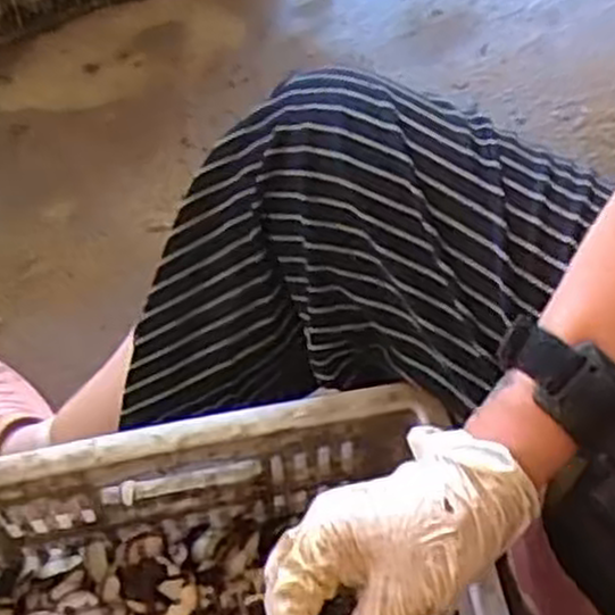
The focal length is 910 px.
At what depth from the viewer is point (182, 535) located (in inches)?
23.95

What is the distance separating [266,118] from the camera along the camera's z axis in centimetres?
52.8

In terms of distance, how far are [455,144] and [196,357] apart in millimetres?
219

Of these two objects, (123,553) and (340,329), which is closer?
(340,329)

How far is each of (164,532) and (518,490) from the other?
0.979 feet

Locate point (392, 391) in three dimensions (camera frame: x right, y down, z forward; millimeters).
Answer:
(51, 49, 535)

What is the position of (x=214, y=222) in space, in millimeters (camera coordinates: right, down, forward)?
(-56, -53, 554)

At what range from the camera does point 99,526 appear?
1.909 feet

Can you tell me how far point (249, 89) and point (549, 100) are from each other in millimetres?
353

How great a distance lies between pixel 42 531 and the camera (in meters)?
0.57

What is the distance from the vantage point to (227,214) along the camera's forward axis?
54.5 cm

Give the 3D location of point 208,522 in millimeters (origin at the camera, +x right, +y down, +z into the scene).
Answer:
(-65, 142, 613)

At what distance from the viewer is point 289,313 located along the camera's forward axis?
1.841 feet

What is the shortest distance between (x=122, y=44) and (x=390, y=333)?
2.487ft

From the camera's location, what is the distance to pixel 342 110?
0.50 meters

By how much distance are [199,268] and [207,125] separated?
1.655ft

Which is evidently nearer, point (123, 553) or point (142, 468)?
point (142, 468)

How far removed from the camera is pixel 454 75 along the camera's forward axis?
1048mm

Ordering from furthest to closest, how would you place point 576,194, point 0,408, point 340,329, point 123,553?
1. point 0,408
2. point 123,553
3. point 340,329
4. point 576,194

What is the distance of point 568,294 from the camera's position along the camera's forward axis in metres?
0.40

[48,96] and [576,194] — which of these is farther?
[48,96]

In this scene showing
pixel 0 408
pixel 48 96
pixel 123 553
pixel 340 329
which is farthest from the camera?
pixel 48 96

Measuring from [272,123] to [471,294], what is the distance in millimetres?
154
